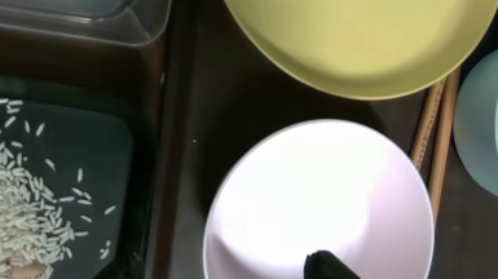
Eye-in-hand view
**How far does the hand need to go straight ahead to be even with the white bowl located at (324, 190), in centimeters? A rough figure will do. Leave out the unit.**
13

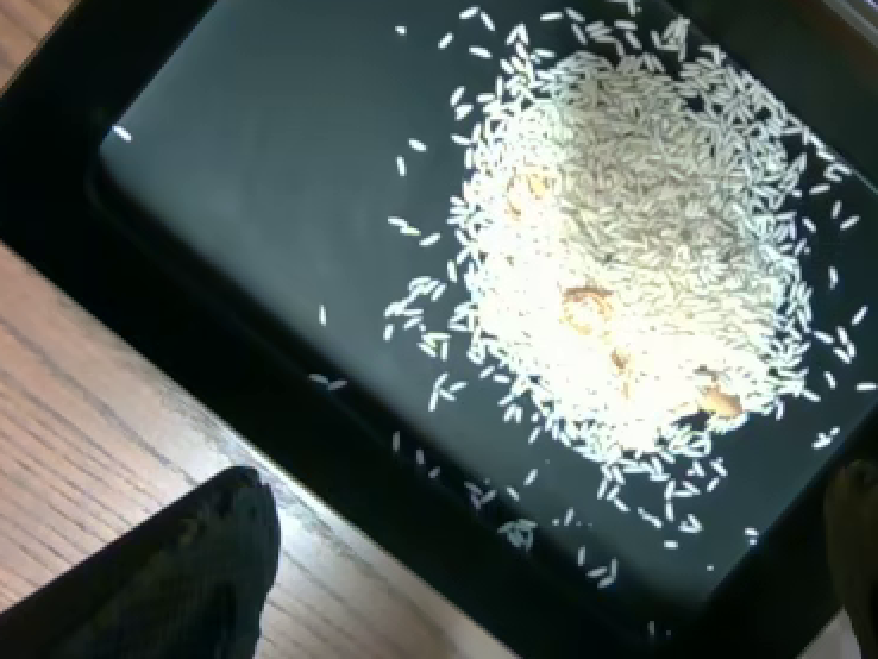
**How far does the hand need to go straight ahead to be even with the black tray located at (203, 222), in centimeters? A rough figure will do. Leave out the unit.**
15

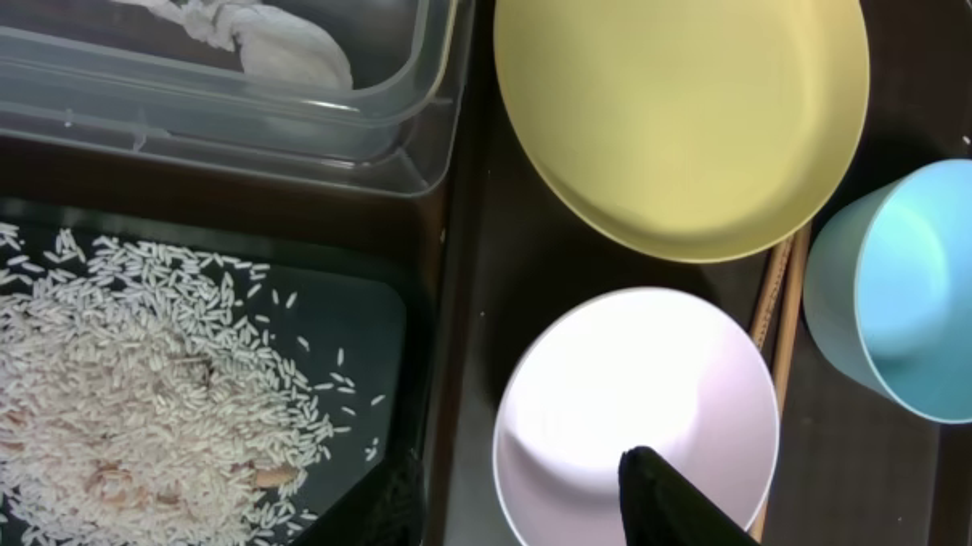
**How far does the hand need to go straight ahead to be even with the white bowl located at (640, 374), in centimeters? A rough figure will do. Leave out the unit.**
13

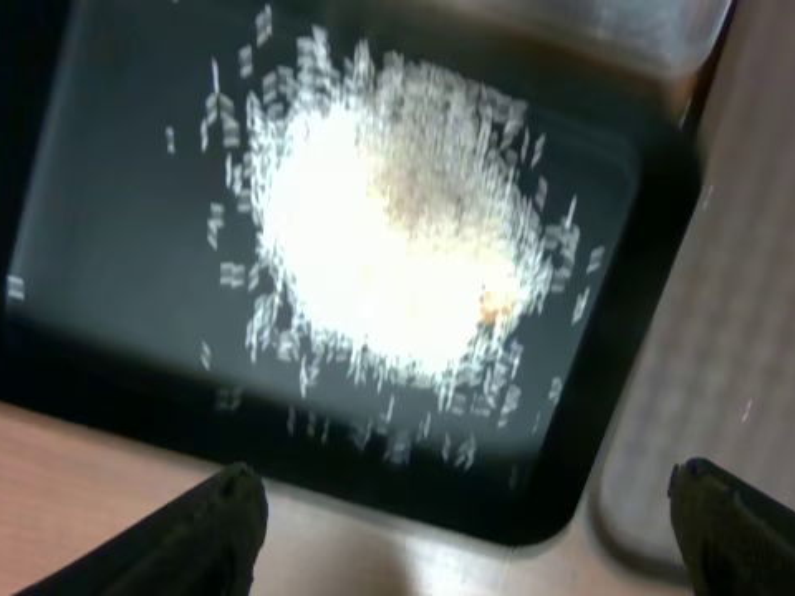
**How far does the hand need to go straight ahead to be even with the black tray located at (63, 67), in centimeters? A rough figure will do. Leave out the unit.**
17

